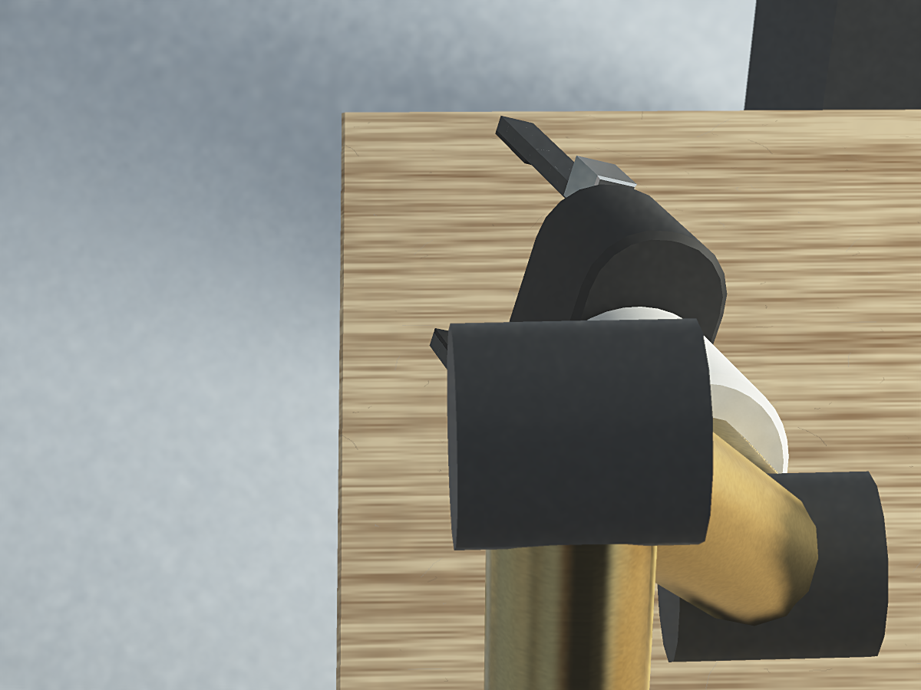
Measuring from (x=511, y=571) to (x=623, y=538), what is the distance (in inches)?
1.30

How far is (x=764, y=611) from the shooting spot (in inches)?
30.27

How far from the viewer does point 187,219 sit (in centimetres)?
253.4

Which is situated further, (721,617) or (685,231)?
(685,231)

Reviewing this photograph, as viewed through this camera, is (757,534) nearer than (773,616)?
Yes

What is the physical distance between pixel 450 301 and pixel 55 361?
106.1 cm

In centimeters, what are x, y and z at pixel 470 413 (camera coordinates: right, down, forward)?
(0.2, 1.7, 63.4)

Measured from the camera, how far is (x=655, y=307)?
0.919m

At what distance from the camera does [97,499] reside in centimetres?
225.5

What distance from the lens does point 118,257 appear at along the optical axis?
8.171 feet

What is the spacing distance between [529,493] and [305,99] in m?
2.070

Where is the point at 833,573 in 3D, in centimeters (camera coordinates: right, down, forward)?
(11.2, 6.8, 77.7)

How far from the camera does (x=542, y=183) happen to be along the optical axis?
1.461 meters

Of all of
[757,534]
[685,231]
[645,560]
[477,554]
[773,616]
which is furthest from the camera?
[477,554]

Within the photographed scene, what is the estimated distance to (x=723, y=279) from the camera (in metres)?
0.924

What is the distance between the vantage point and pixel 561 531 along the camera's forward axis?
647 millimetres

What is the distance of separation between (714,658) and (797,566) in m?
0.047

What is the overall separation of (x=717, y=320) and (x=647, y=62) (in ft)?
6.013

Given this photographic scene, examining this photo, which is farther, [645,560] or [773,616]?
[773,616]

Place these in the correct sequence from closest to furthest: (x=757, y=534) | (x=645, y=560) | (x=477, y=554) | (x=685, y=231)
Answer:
(x=645, y=560) < (x=757, y=534) < (x=685, y=231) < (x=477, y=554)

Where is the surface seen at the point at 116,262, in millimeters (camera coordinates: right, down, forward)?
(-329, -79, 2485)

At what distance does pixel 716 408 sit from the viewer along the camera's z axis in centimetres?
86.0

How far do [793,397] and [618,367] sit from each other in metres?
0.709
